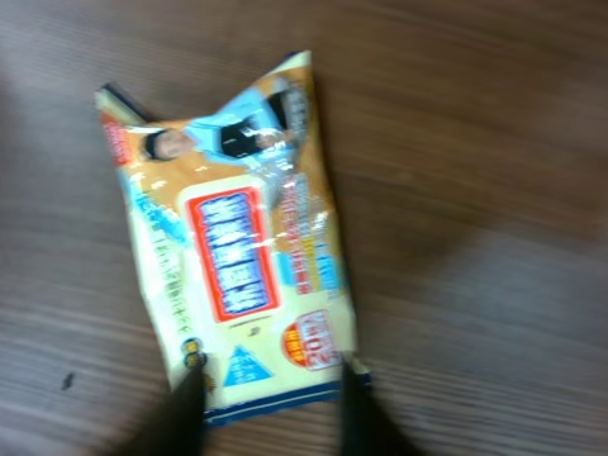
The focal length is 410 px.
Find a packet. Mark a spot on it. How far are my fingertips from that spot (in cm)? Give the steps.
Where the fingertips would meet: at (268, 374), depth ≈ 9.5 cm
Packet: at (223, 175), depth ≈ 24.3 cm
Ahead = object depth − fingertip depth = 24.3 − 9.5 = 14.8 cm
Right of the fingertips ≈ -2.8 cm
Down from the fingertips ≈ -6.5 cm
Straight-line distance = √(ahead² + right² + down²) = √(14.8² + (-2.8)² + (-6.5)²) = 16.4 cm
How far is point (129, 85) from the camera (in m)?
0.266
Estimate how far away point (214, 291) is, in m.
0.253
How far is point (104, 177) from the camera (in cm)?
27.1
